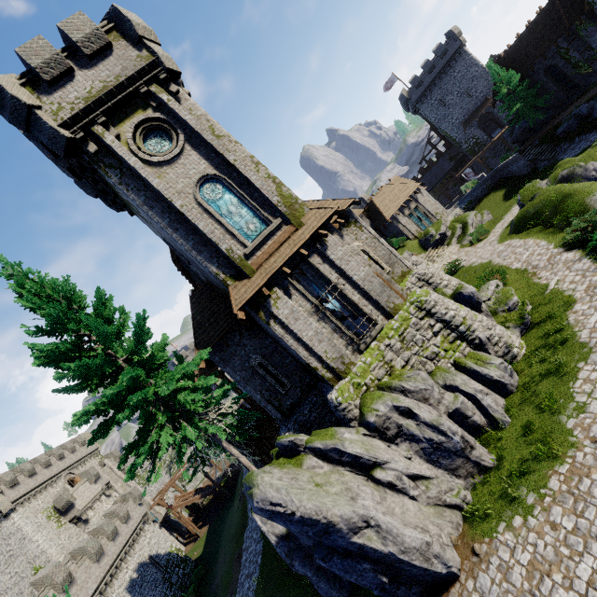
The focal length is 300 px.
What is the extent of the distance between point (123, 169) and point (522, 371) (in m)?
20.1

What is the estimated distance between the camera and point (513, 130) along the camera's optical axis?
3600 cm

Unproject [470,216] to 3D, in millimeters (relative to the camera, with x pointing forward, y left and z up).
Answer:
(29453, -16982, 8054)

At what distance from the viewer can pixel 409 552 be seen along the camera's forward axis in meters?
9.27

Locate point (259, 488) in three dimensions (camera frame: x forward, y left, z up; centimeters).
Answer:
(1086, 141, -691)

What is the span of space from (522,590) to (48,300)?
691 inches

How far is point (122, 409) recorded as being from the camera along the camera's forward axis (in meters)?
11.0

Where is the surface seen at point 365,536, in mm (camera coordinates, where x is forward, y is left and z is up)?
(9641, -2154, -7697)

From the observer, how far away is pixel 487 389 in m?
12.5

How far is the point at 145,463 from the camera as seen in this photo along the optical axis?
217 feet

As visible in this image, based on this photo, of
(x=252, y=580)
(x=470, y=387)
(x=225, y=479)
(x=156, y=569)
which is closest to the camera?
(x=470, y=387)

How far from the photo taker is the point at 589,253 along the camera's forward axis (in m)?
14.8

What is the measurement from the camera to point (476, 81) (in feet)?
161

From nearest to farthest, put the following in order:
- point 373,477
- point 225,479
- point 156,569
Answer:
point 373,477, point 156,569, point 225,479

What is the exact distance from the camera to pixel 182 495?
45438 millimetres

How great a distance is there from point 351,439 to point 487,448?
5.14m

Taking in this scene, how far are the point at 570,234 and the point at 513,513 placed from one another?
14.5 metres

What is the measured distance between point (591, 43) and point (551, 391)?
38.5m

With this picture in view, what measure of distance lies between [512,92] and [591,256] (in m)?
32.4

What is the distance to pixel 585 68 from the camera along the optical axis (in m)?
30.4

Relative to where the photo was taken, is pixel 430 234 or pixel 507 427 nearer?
pixel 507 427

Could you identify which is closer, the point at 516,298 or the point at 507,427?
the point at 507,427

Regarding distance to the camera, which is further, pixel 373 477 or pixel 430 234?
pixel 430 234
